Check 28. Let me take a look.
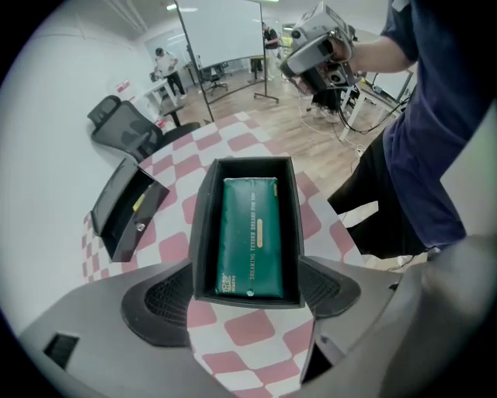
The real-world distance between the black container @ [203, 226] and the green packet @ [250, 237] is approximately 5.9 cm.
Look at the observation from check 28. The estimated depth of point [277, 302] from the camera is 10.3 cm.
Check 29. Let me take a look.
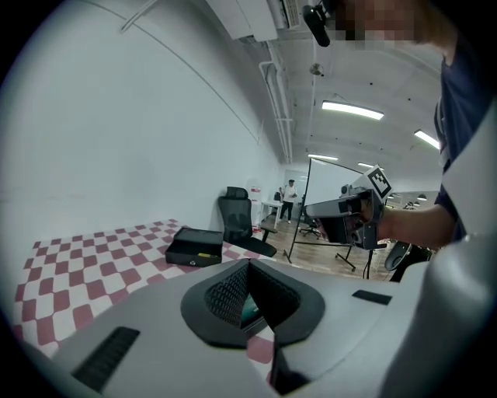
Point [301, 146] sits 441.1 cm from the camera.
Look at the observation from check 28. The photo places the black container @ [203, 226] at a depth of 13.9 cm.
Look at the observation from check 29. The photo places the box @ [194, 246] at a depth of 51.2 cm.
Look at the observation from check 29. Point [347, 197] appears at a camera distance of 17.0 cm.
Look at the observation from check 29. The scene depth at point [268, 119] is 274.3 cm.
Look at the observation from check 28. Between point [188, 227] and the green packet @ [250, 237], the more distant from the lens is point [188, 227].
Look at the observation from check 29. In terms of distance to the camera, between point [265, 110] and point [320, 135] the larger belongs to point [320, 135].
